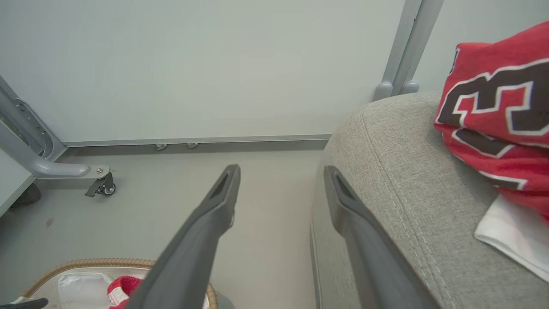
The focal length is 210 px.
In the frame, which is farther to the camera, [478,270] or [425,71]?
[425,71]

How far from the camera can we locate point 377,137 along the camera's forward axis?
220 millimetres

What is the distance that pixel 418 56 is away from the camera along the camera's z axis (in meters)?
0.466

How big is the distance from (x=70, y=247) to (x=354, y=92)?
2.607ft

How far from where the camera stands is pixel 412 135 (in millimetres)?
199

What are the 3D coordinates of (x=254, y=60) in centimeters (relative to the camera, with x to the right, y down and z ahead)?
(-4.6, -21.3, 47.6)

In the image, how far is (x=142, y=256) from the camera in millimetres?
460

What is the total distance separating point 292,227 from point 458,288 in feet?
1.303

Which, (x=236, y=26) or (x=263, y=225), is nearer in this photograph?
(x=236, y=26)

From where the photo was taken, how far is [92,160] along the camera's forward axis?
0.690m

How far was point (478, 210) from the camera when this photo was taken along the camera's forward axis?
0.444 ft

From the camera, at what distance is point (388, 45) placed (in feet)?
1.485

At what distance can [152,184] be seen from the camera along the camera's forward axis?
0.608m

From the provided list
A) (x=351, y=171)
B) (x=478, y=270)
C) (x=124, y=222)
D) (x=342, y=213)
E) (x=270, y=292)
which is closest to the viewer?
(x=342, y=213)

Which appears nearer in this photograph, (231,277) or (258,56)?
(231,277)

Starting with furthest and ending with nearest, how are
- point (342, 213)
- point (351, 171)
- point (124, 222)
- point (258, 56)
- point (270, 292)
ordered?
point (124, 222) → point (258, 56) → point (270, 292) → point (351, 171) → point (342, 213)

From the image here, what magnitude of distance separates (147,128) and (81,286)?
41.5cm

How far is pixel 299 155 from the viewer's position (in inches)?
26.24

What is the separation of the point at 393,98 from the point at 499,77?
142 mm

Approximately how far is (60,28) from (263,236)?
2.092 ft

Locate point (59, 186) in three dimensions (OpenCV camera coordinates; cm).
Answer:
(-66.4, 10.0, 61.7)

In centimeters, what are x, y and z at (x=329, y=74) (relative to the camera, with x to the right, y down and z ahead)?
(13.1, -18.8, 49.9)

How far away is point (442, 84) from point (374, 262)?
0.629 m
